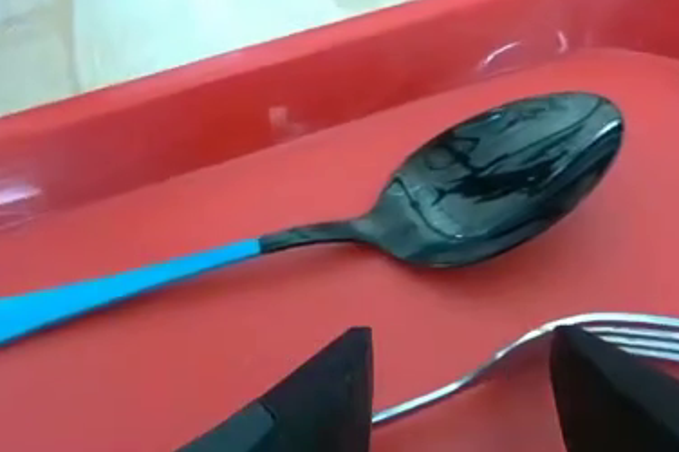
To reach the spoon located at (x=501, y=183) starting at the fork located at (x=658, y=335), which would be the wrong way to move in the image, right or left? Answer: Right.
Starting at the spoon located at (x=501, y=183) and applying the offset to the fork located at (x=658, y=335) twice, on which side of the fork located at (x=658, y=335) do you land, left or right? Answer: Right.
Turn the image a quarter turn counterclockwise. Which of the fork located at (x=658, y=335) or the spoon located at (x=501, y=183) would then be further right? Answer: The fork.
